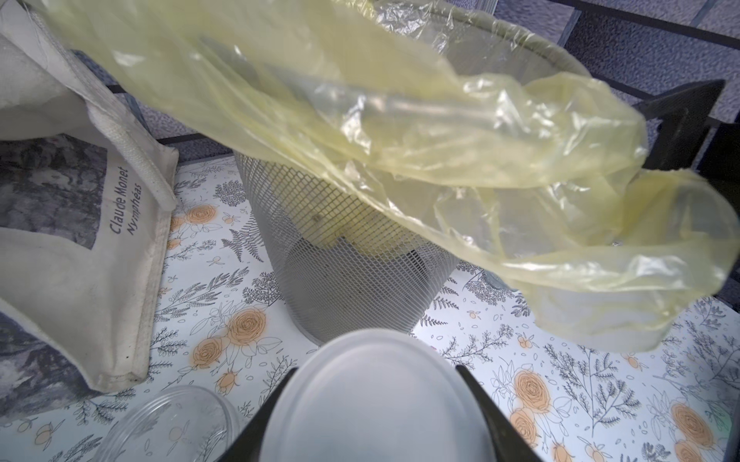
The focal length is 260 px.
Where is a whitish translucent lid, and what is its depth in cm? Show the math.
Position in the image: (376, 401)
Edge pixels: (280, 395), (473, 395)
Apparent span = 473 − 280 = 193 px
Real span ≈ 5.5 cm
Distance from the camera = focal length × real span / apparent span = 260 × 5.5 / 193 = 7.4 cm
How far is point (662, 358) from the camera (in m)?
0.340
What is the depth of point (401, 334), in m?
0.080
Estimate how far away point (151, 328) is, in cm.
27.1
